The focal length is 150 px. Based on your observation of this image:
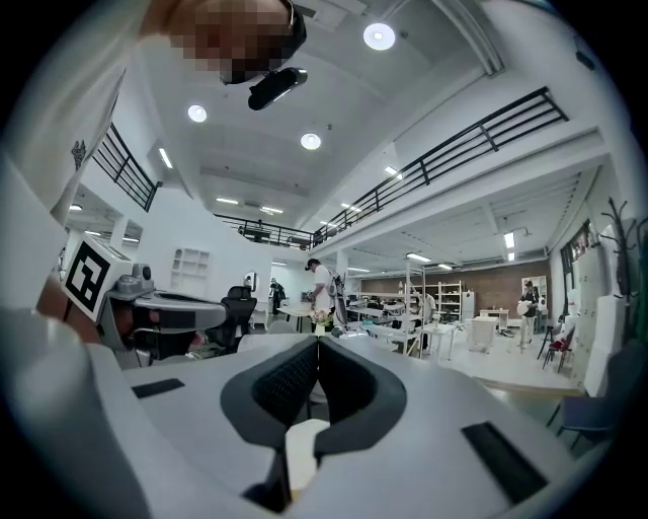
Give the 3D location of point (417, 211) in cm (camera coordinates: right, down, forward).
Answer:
(157.6, -81.6, 218.4)

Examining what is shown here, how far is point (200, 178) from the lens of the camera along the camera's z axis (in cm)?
569.1

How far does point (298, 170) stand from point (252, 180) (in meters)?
2.227

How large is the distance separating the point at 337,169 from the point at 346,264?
11.045ft

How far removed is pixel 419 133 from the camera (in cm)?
235.5

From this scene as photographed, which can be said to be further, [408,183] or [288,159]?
[288,159]

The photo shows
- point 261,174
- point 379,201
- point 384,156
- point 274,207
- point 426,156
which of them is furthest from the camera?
point 274,207

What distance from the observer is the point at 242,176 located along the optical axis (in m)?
5.851

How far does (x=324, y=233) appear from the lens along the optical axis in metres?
6.026

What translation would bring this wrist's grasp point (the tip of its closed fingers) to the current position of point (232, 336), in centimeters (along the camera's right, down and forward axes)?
(-108.0, 86.5, 152.3)

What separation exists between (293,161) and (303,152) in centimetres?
59.7

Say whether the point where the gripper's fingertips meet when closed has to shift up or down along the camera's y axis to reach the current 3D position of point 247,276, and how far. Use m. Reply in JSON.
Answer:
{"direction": "down", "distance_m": 0.349}

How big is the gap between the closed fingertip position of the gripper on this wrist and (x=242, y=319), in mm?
2104

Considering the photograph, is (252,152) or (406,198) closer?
(406,198)

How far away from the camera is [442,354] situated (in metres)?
2.668

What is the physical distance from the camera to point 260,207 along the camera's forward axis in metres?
8.020

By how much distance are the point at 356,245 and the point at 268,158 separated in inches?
184.14

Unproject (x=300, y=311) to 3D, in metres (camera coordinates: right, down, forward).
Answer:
(-0.352, 0.864, 2.555)

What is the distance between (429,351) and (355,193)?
618.4 cm

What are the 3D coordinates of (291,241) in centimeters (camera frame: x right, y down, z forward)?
(-124.0, -82.8, 632.1)

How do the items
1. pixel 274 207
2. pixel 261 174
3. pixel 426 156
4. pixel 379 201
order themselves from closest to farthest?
pixel 426 156
pixel 379 201
pixel 261 174
pixel 274 207

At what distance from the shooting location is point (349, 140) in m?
4.134

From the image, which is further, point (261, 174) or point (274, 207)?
point (274, 207)

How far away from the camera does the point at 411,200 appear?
221.4 cm

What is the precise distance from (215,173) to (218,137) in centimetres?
205.5

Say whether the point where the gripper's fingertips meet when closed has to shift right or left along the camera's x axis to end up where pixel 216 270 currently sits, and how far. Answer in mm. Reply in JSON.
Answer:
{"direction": "left", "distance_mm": 2653}

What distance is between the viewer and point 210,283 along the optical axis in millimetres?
3335
